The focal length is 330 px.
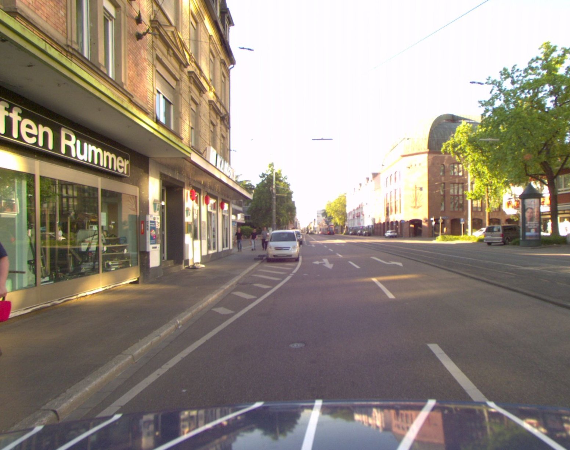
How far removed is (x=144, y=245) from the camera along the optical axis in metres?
9.56

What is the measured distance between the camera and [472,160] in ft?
125

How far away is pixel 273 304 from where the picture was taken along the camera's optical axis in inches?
300

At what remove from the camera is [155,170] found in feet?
36.2

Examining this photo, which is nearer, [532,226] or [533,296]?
[533,296]

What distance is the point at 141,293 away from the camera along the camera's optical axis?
356 inches

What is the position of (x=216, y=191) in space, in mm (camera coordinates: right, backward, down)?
(-3286, -17244, -1689)

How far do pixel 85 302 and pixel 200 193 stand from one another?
332 inches

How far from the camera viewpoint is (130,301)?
8105mm

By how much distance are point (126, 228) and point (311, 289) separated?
17.6 feet

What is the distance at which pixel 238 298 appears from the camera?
8.49 meters

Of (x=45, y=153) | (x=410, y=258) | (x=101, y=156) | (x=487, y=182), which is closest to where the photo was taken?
(x=45, y=153)

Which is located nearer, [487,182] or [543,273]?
[543,273]

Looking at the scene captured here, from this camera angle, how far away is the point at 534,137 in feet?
83.7

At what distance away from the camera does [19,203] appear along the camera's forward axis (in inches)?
245

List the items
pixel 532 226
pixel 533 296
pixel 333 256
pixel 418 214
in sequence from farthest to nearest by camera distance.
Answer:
pixel 418 214 → pixel 532 226 → pixel 333 256 → pixel 533 296

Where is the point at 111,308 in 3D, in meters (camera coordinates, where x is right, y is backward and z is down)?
(-3.57, -7.36, 1.75)

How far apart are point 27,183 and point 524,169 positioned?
124 ft

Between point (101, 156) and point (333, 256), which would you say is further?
point (333, 256)

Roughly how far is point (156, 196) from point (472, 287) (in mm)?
9773

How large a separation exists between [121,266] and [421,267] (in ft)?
35.0

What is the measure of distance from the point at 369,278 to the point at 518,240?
82.1 feet

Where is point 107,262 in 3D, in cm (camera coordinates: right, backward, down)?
(-482, -978, 106)
